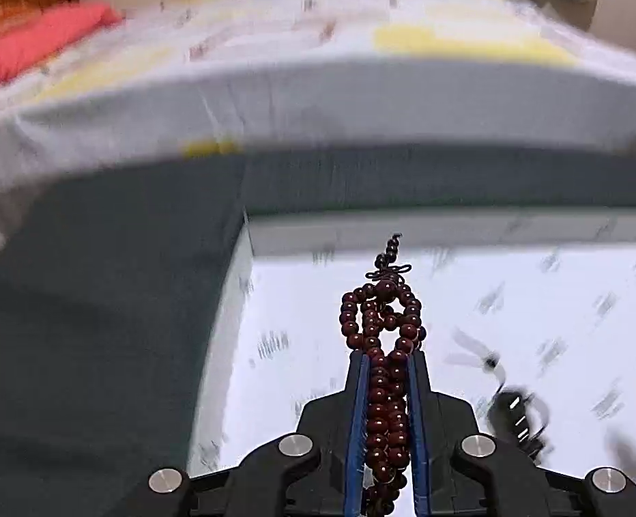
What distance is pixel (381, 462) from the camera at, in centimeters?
~9.5 centimeters
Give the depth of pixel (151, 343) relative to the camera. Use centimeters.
~23.0 centimeters
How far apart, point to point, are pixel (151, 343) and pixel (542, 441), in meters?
~0.214 meters
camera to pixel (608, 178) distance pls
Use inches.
~14.0 inches
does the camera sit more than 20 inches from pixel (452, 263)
no
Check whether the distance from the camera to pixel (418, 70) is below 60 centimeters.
yes
